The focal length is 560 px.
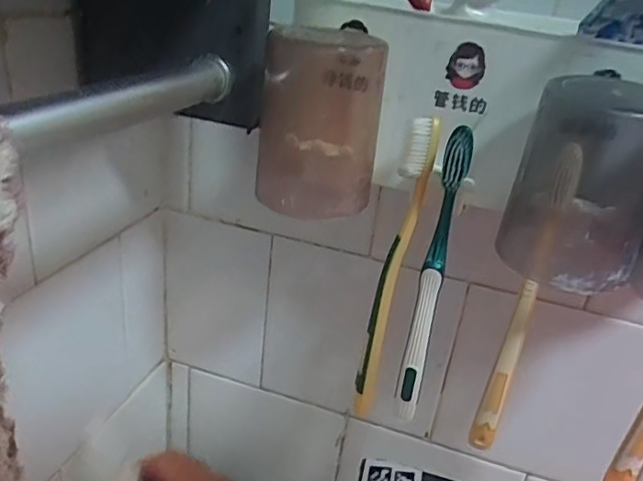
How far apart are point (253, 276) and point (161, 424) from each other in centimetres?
18.6

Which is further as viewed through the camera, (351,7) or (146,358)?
(146,358)

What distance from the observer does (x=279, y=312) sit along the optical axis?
18.68 inches

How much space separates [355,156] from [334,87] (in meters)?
0.041

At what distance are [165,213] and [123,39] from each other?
0.171 m

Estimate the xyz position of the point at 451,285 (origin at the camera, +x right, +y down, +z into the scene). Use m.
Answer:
(0.095, 0.033, 0.411)

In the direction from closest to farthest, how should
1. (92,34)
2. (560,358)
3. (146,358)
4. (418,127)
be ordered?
(418,127) < (92,34) < (560,358) < (146,358)

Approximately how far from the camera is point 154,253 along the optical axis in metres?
0.470

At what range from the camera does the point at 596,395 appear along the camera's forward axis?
0.414 meters

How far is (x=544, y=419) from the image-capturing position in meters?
0.435

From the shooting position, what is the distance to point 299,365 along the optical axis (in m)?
0.487

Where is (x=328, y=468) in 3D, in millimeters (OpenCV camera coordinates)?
(6, 211, 519)

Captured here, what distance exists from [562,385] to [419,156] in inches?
9.66

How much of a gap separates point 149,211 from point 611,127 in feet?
1.077

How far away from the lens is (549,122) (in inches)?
10.10

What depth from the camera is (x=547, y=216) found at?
26.6cm

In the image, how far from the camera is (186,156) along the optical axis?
437mm

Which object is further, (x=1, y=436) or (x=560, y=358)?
(x=560, y=358)

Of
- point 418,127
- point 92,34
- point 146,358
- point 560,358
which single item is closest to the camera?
point 418,127

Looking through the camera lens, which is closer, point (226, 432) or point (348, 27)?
point (348, 27)

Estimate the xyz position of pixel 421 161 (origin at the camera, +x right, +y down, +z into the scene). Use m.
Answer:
(0.049, -0.039, 0.276)

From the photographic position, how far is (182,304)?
506mm

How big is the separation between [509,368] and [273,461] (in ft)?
1.021
